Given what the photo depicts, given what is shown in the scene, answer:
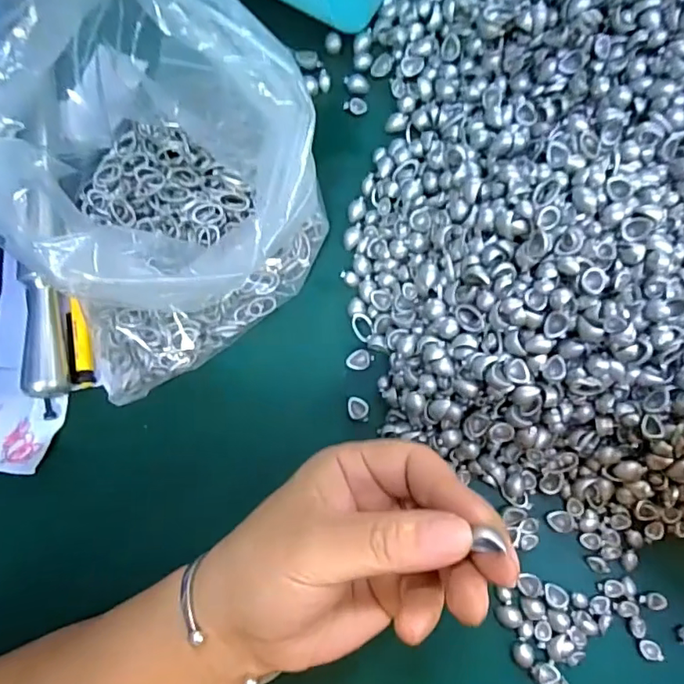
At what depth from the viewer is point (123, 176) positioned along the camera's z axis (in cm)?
28.4

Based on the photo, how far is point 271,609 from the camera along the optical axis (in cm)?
17.6

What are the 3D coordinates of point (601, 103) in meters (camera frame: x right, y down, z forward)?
(0.126, -0.114, 0.260)

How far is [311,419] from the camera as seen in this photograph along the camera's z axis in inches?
10.88

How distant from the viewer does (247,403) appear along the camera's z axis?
28.6 centimetres

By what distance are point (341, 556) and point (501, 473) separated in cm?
10.7

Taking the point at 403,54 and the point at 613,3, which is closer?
the point at 613,3

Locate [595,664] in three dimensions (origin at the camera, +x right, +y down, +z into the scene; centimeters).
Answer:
(11.9, 15.2, 22.7)

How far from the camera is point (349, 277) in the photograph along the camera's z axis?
282 millimetres

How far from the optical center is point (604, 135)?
0.252m

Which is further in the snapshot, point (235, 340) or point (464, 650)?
point (235, 340)

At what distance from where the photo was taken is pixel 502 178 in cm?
25.2

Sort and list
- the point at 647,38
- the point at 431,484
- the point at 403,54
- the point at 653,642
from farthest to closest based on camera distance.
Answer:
the point at 403,54
the point at 647,38
the point at 653,642
the point at 431,484

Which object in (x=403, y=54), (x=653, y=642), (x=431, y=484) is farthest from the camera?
(x=403, y=54)

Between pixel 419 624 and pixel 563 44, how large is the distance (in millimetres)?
270

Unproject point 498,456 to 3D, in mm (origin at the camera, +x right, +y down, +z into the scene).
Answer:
(76, 56, 246)

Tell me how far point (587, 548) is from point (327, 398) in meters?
0.147

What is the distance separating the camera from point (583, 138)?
24.9 cm

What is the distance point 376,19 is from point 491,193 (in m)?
0.129

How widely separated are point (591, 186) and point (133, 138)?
22.6 centimetres

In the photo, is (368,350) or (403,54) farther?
(403,54)

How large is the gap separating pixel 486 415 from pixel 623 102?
16.2 cm

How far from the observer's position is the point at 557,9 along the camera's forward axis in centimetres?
26.7
